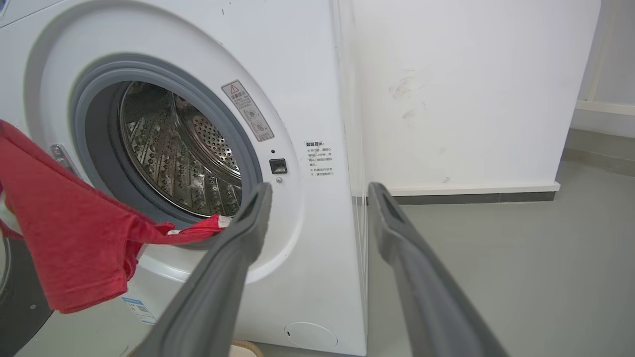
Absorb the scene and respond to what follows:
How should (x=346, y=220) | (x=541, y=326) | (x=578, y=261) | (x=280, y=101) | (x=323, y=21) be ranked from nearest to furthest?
(x=323, y=21) < (x=280, y=101) < (x=346, y=220) < (x=541, y=326) < (x=578, y=261)

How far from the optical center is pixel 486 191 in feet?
2.968

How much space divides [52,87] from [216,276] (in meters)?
0.509

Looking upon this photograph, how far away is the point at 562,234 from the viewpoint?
0.737 meters

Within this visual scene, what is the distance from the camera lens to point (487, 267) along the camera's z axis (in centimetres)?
69.2

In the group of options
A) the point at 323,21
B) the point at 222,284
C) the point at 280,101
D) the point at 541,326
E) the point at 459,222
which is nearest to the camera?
the point at 222,284

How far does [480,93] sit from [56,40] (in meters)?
0.999

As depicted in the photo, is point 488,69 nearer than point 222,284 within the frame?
No

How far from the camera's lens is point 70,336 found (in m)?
0.691

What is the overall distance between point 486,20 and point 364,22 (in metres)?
0.343

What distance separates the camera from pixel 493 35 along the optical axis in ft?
2.249

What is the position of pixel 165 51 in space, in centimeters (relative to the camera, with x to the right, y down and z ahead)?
(-18.7, -15.4, 29.7)

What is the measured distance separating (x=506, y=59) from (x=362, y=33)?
0.435m

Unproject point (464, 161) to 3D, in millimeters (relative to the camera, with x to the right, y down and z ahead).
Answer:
(540, -51, 880)

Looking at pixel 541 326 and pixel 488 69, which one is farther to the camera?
pixel 488 69

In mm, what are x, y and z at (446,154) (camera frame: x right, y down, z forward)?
(477, -76, 883)

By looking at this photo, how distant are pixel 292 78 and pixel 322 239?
231 millimetres

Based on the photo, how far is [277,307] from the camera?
48.9 cm

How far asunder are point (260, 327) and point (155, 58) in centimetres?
55.2

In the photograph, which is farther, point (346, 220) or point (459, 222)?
point (459, 222)

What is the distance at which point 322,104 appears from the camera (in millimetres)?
274

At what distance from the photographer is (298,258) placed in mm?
402

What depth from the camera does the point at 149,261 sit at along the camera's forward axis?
0.516m
